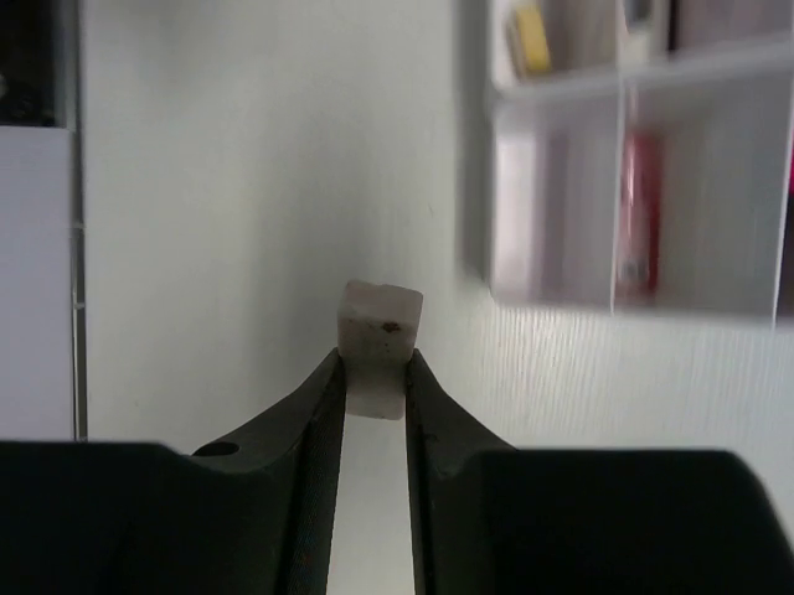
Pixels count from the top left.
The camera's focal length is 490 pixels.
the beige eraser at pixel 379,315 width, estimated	20 mm
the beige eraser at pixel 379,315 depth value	120 mm
